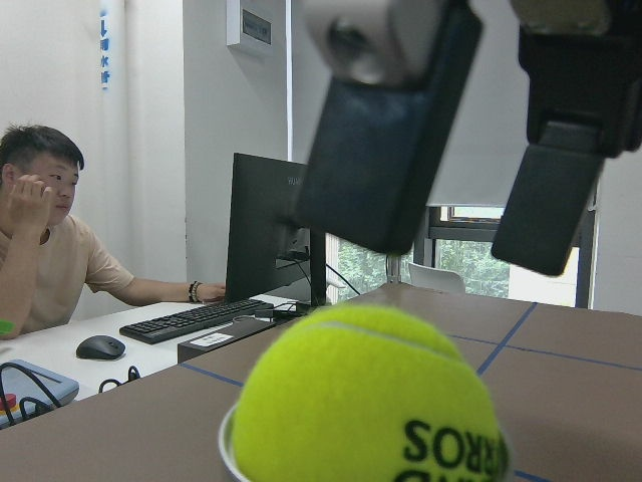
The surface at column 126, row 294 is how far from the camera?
152.8 centimetres or so.

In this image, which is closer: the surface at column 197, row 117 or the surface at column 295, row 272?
I'd say the surface at column 295, row 272.

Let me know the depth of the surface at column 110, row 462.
The depth is 46.2 centimetres.

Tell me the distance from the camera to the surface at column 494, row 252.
About 16.5 centimetres from the camera.

